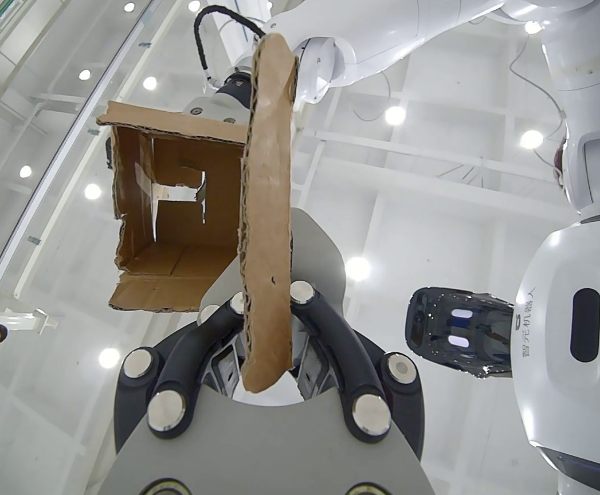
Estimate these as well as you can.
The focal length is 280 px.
camera range to the spot at pixel (509, 432):
3.14 m
camera range to the spot at pixel (13, 93):
3.61 m
camera-to-spot at pixel (137, 407) distance:
0.07 m
measured depth of the spot at pixel (84, 302):
3.77 m
the spot at pixel (442, 293) depth estimate:
0.56 m
